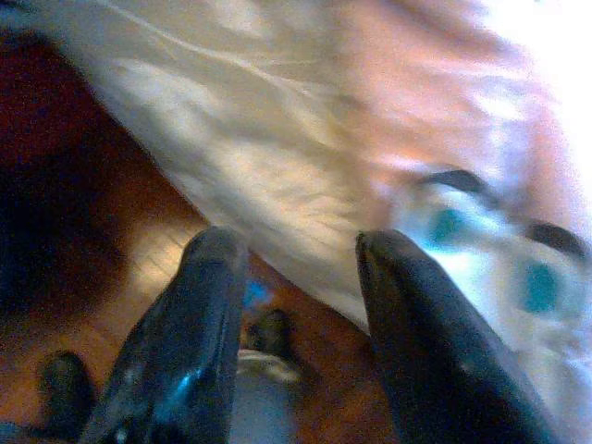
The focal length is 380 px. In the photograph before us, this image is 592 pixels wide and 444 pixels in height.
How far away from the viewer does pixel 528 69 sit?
140 millimetres

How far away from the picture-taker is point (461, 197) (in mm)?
148

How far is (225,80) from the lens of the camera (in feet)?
0.648

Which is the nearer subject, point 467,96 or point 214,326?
point 214,326

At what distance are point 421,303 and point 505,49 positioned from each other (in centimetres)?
11.6

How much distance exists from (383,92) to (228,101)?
92 millimetres

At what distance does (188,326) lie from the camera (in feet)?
0.197

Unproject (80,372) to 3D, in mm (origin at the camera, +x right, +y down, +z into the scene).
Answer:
(-331, 240, 568)

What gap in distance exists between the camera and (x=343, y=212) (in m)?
0.185

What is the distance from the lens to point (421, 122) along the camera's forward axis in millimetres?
144

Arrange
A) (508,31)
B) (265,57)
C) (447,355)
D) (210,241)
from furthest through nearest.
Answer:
(265,57) > (508,31) > (210,241) > (447,355)

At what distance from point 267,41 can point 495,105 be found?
0.111 metres

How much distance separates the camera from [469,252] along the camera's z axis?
6.24 inches

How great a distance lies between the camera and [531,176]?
14.6cm

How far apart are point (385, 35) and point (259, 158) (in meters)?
0.093

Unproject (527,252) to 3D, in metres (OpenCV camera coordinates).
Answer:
(0.100, 0.016, 0.159)

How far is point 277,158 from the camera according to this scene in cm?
20.0

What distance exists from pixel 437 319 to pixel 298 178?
5.61 inches

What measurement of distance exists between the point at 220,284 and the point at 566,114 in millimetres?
156

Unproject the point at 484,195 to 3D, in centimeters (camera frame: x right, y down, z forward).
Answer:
(7.7, -0.9, 15.0)

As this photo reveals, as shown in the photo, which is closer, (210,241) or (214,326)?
(214,326)

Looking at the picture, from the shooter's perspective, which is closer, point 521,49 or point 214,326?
point 214,326

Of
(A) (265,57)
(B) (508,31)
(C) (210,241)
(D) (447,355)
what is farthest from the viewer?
(A) (265,57)
